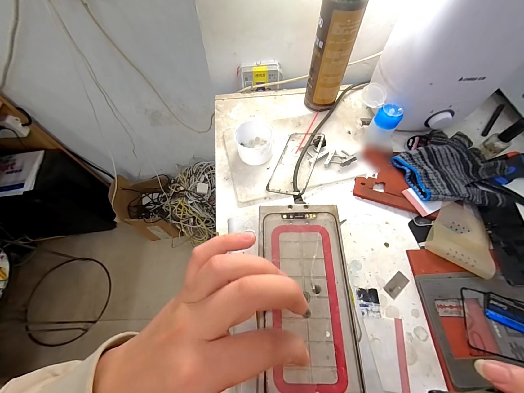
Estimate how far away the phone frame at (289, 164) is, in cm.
40.4
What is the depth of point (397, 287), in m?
0.320
